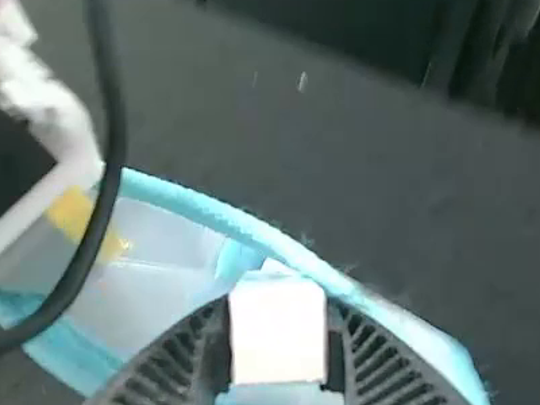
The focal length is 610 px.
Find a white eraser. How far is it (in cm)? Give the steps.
Pixel: (277, 347)
Edge pixels: (230, 333), (327, 328)
Span in the image = sqrt((327 - 230)^2 + (333 - 328)^2) = 97 px
True span: about 1.9 cm
Distance = focal length * true span / span in the image = 610 * 1.9 / 97 = 11.9 cm
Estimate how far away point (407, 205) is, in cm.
38.4
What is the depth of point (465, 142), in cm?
43.2
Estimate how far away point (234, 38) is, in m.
0.50
